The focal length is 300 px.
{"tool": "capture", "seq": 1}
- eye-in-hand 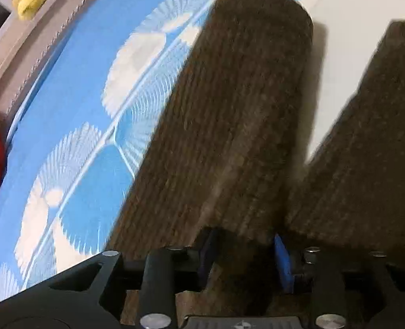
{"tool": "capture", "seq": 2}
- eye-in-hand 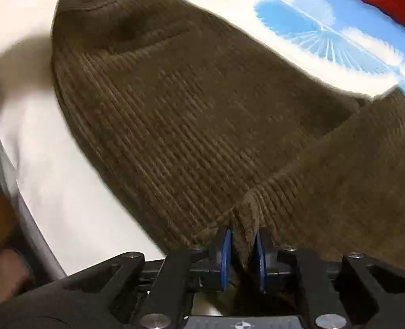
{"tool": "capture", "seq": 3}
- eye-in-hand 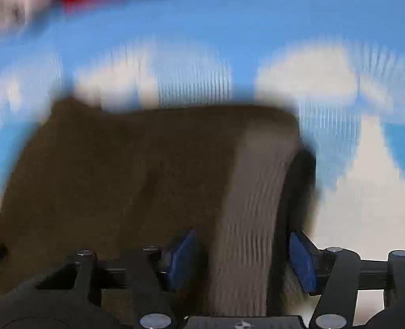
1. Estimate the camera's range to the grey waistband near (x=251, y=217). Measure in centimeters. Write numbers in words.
sixteen centimetres
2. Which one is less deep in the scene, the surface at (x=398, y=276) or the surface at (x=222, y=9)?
the surface at (x=398, y=276)
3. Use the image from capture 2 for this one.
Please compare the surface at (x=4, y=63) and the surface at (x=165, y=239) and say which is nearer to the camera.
the surface at (x=165, y=239)
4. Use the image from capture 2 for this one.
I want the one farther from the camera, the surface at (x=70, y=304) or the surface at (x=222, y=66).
the surface at (x=222, y=66)
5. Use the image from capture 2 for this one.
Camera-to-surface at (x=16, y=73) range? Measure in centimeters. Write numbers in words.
twenty-six centimetres
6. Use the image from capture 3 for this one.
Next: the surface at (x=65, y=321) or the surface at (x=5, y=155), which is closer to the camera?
the surface at (x=65, y=321)
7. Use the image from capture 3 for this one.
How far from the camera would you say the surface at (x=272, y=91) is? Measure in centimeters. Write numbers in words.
thirty-four centimetres
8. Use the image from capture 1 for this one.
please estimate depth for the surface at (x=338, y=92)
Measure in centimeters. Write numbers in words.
nineteen centimetres
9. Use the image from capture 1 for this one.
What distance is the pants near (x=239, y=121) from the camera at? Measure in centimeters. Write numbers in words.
sixteen centimetres
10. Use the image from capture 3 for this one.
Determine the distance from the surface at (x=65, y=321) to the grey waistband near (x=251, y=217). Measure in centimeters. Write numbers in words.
twelve centimetres
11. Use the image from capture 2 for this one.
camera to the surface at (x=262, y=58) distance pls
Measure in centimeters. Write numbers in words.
twenty-nine centimetres
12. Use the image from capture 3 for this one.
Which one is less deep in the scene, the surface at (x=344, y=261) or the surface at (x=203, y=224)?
the surface at (x=344, y=261)
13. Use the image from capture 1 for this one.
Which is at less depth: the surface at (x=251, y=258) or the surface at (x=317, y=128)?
the surface at (x=251, y=258)
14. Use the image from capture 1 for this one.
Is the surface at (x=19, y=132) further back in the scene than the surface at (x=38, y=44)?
no
